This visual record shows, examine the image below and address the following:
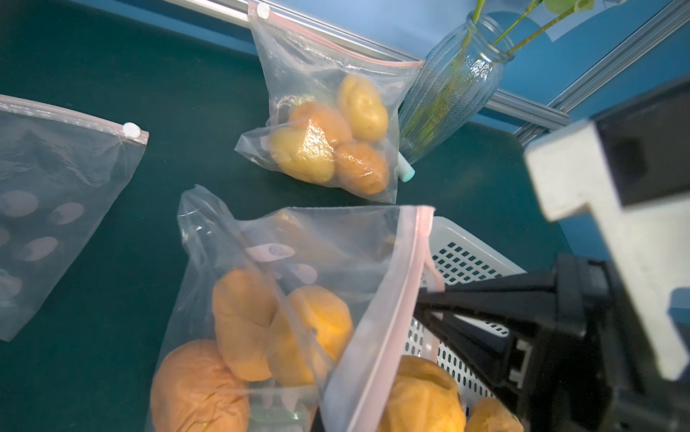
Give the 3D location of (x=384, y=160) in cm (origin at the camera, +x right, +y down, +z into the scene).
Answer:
(5.8, -8.7, 31.8)

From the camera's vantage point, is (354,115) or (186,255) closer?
(186,255)

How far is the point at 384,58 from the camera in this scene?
40.8 cm

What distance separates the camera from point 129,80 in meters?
0.291

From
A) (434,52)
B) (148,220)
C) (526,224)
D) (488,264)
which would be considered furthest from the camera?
(526,224)

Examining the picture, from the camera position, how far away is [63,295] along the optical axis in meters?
0.204

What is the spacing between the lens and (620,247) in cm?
7.1

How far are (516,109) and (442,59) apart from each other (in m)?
0.357

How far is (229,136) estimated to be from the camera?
1.035 ft

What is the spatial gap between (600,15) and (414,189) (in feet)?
1.477

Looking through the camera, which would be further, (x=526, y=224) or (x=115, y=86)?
(x=526, y=224)

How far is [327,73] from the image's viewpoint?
311 mm

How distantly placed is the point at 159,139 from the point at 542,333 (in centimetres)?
37.5

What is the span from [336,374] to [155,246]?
9.69 inches

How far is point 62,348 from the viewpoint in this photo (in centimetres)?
19.3

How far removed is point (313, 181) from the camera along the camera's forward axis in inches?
12.33

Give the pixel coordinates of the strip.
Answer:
(373, 336)

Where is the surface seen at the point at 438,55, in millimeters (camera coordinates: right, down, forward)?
(126, -210, 308)
